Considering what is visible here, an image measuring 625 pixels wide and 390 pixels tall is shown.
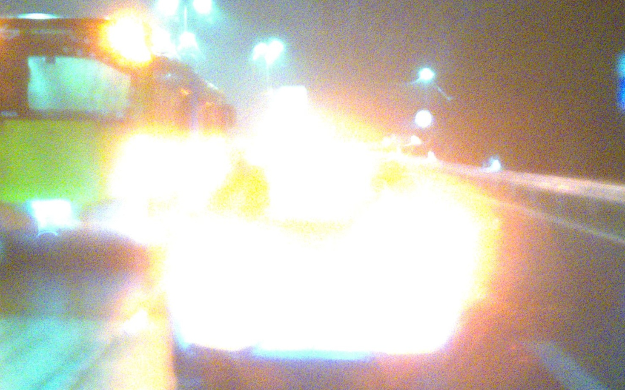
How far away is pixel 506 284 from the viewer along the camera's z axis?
16.9 m

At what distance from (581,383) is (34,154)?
32.6 ft

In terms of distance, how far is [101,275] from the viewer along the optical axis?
17758 millimetres

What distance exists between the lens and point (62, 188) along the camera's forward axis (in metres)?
18.0

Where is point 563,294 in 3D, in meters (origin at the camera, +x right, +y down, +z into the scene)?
(2.73, 1.07, 15.82)

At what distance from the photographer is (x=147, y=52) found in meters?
18.0

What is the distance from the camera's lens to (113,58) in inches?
706

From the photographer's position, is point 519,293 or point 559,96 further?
point 559,96

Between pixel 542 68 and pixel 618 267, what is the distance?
4.06 m

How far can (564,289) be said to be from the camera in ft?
53.9

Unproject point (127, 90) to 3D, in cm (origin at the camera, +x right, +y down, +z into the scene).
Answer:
(-228, -127, 1797)

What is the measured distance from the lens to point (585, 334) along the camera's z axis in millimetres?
12245

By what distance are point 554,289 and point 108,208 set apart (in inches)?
220

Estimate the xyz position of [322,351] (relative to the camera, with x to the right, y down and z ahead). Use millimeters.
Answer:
(58, 871, 8163)

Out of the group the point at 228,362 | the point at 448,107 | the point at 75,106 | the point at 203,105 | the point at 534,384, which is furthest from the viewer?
the point at 448,107

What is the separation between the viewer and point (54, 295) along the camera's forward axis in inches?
711

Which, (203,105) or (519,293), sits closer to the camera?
(519,293)

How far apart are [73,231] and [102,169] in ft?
2.76

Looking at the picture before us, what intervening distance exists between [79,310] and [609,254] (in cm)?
1303

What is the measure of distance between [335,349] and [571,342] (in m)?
4.04

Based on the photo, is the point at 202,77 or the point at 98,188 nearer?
the point at 98,188

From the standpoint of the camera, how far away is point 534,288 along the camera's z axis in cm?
1613

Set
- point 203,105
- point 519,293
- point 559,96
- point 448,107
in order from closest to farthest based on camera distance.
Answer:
point 519,293
point 203,105
point 559,96
point 448,107
